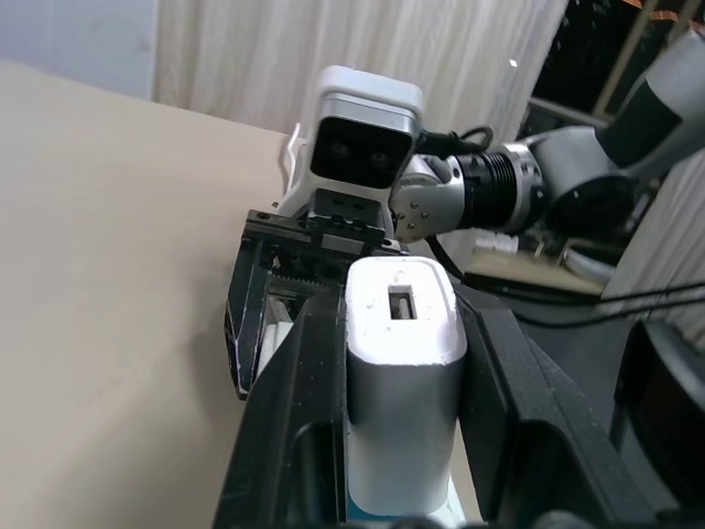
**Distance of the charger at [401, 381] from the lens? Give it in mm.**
77 millimeters from the camera.

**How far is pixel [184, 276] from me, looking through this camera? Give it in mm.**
I'd say 235 millimeters.

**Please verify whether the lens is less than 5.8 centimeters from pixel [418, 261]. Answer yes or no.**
no

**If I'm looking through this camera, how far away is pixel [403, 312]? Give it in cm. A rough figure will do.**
Close to 9 centimeters.

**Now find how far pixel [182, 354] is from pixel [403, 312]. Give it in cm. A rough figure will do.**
It comes to 13 centimeters.

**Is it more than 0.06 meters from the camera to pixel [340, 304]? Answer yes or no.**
yes

